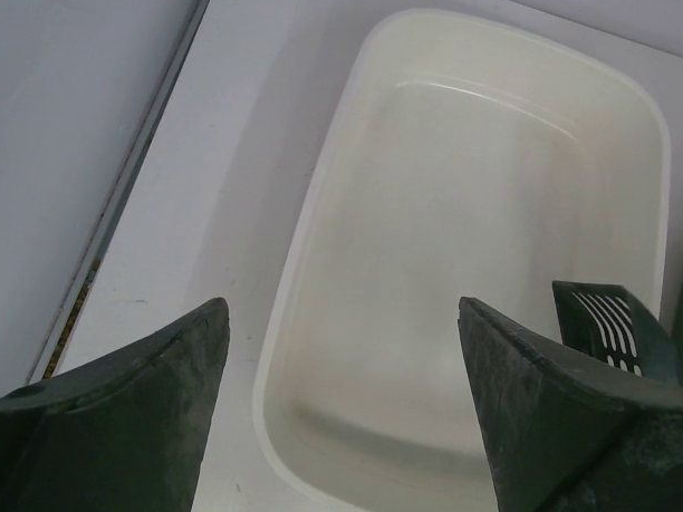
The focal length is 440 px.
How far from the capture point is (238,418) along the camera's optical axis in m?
0.41

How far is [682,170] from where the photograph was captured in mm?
518

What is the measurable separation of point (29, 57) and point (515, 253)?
0.47 m

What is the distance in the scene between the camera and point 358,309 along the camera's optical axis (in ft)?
1.46

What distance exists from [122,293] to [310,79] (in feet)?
1.00

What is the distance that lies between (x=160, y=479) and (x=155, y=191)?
402 mm

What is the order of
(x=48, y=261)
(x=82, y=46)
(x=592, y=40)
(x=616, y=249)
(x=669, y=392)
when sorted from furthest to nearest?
(x=592, y=40), (x=616, y=249), (x=48, y=261), (x=82, y=46), (x=669, y=392)

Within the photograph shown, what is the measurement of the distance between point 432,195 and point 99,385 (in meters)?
0.43

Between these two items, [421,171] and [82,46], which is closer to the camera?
[82,46]

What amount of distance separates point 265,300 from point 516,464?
0.36m

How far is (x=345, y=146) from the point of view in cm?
47.3

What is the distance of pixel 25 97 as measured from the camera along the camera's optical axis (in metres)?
0.32

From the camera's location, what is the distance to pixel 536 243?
18.82 inches

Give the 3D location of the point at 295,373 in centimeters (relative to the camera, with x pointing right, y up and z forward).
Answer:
(-4.5, -11.4, 42.5)

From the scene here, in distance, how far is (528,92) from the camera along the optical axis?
0.48 metres

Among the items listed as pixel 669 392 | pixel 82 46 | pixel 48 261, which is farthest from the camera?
pixel 48 261

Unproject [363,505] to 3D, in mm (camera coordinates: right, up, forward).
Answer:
(17, -193, 333)

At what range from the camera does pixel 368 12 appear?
1.691ft

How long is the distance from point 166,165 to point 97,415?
16.77 inches

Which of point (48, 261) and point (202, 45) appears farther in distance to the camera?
point (202, 45)

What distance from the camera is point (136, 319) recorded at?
422mm

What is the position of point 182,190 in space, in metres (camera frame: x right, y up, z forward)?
(-0.165, 0.068, 0.452)
